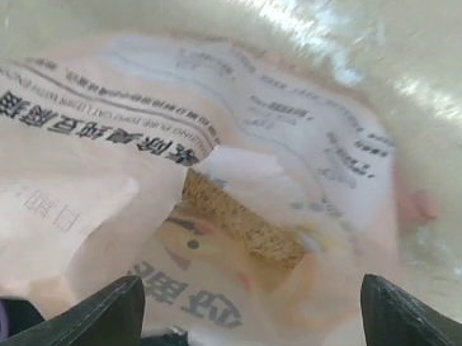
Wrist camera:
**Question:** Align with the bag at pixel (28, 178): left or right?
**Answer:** Left

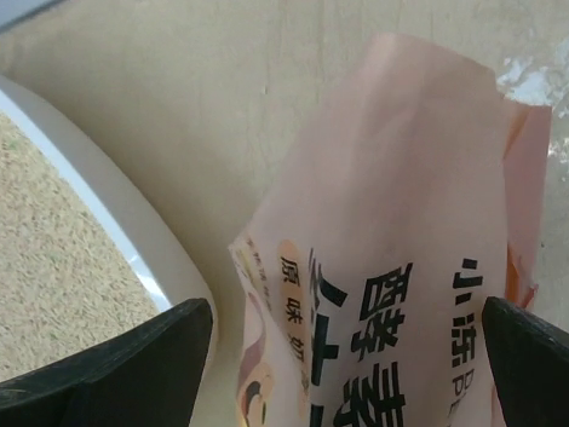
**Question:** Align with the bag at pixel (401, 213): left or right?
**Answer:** Right

